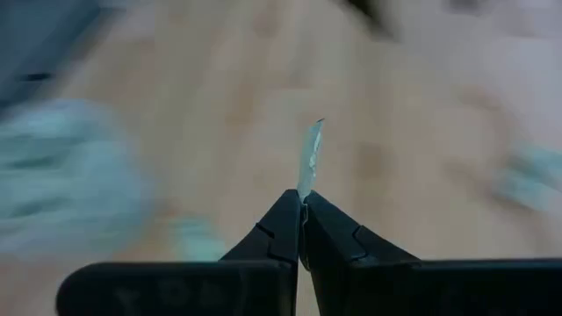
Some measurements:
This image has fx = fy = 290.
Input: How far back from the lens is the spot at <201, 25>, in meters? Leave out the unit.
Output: 0.381
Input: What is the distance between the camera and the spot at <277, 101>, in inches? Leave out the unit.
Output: 11.2
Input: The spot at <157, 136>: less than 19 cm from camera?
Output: no
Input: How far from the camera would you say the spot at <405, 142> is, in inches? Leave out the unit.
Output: 9.4
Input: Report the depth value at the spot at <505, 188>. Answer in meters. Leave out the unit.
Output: 0.206
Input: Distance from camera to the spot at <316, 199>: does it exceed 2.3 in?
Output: yes
